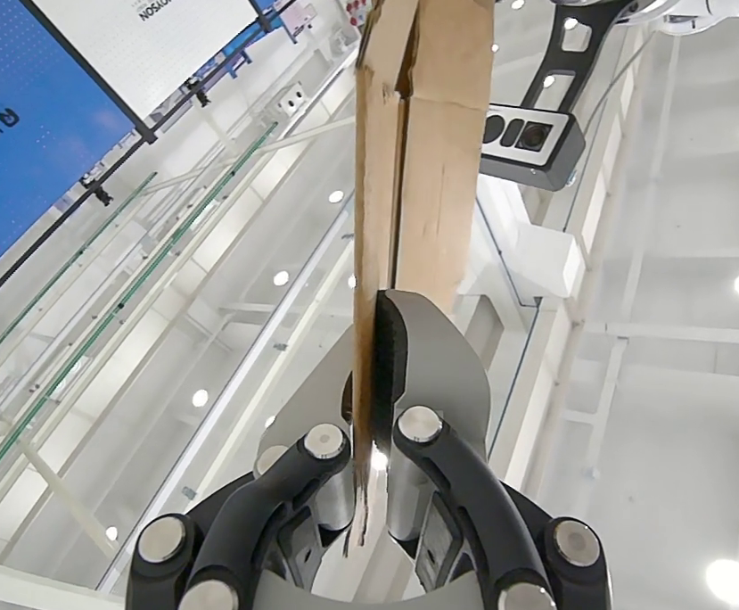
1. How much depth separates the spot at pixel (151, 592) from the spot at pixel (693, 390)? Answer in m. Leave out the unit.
2.70
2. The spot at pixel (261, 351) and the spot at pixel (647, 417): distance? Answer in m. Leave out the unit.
3.30
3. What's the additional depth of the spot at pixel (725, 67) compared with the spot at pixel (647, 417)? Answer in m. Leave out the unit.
1.25
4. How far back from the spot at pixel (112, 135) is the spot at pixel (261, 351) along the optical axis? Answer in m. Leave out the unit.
1.52
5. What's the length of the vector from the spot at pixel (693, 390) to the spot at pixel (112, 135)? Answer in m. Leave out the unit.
4.08
